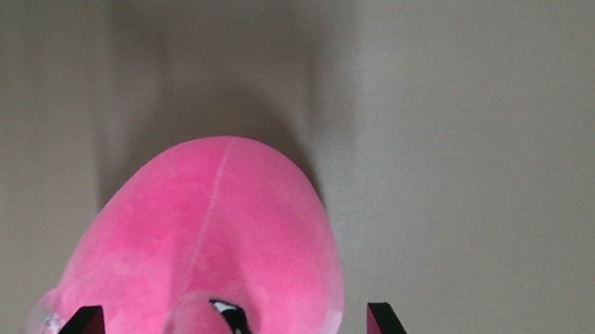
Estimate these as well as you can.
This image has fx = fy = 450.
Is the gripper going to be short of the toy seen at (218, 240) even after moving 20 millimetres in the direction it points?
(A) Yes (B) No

(A) Yes

